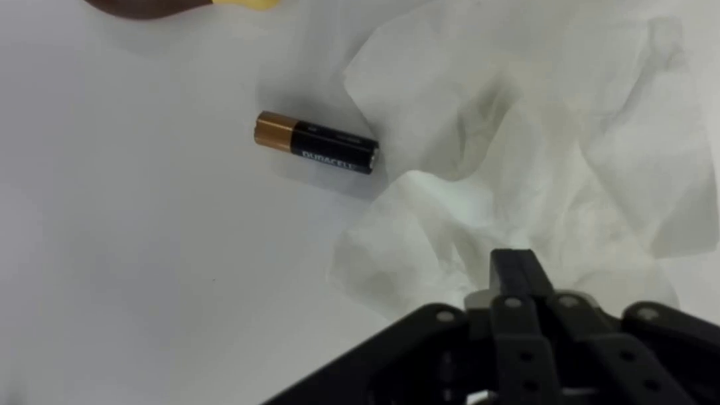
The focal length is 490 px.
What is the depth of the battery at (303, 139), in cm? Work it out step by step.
Physical size ≈ 4.8 cm
Edges: (254, 126), (376, 159)
Size in the image = sqrt((376 - 254)^2 + (159 - 126)^2) = 126 px
Distance = focal length * physical size / size in the image = 490 * 4.8 / 126 = 18.7 cm
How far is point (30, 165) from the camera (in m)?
0.218
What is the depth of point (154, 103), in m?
0.202
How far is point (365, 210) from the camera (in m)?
0.203
